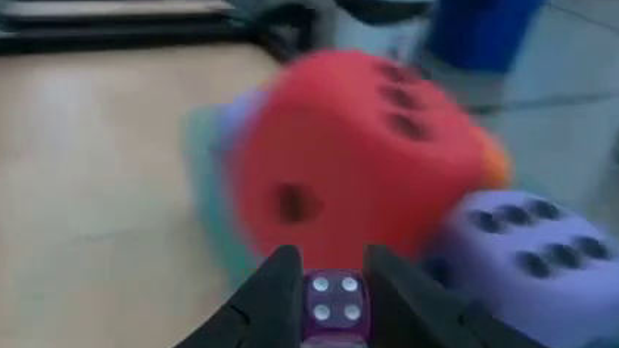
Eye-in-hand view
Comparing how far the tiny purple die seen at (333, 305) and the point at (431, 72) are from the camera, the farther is the point at (431, 72).
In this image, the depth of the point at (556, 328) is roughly 202 millimetres.
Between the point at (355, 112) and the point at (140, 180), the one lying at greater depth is the point at (140, 180).
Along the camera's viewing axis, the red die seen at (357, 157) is 164 millimetres out.
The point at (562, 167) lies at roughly 2289 millimetres from the camera.
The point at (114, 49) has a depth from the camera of 573 millimetres.
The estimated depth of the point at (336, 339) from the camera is 95 millimetres.
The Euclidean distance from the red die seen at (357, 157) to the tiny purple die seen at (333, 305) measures 76 millimetres.
